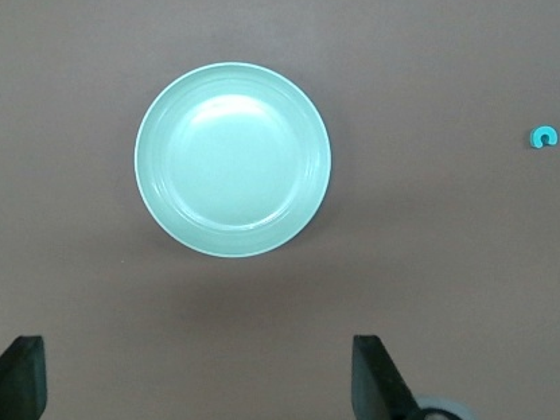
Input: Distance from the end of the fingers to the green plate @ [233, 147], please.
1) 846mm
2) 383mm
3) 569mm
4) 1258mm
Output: 2
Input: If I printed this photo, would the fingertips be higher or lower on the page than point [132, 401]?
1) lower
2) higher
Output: 2
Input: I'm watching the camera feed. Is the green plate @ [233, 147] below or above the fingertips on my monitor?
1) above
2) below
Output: 1
